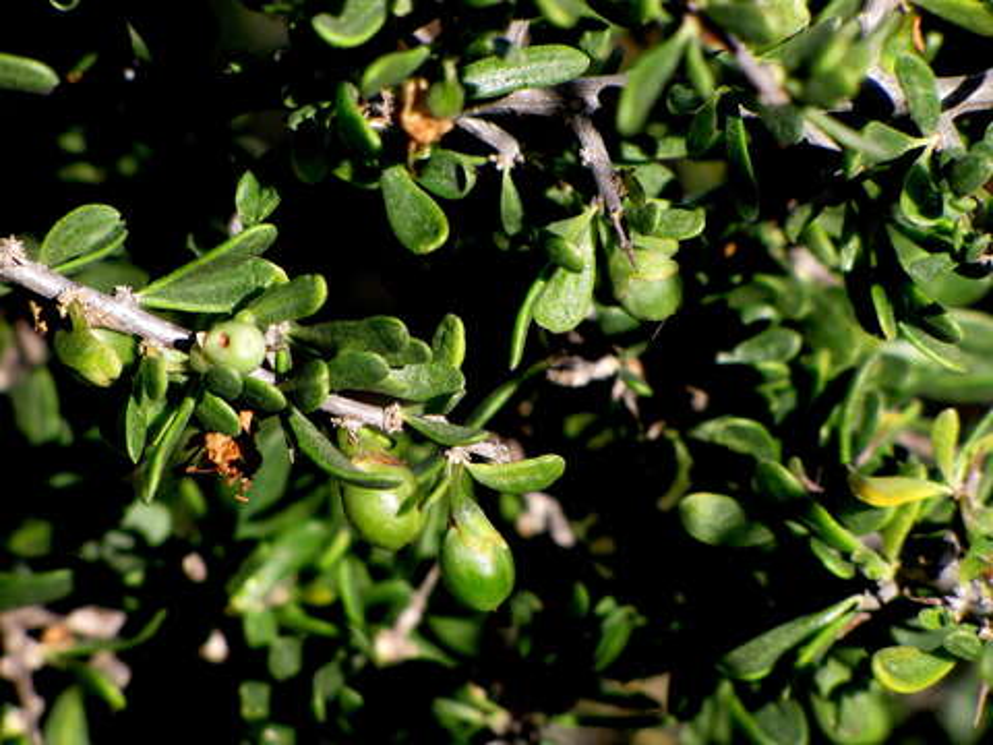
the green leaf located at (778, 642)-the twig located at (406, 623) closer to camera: The green leaf
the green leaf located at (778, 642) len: 1.7 cm
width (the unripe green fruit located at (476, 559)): 0.7 cm
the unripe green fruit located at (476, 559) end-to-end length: 1.1 cm
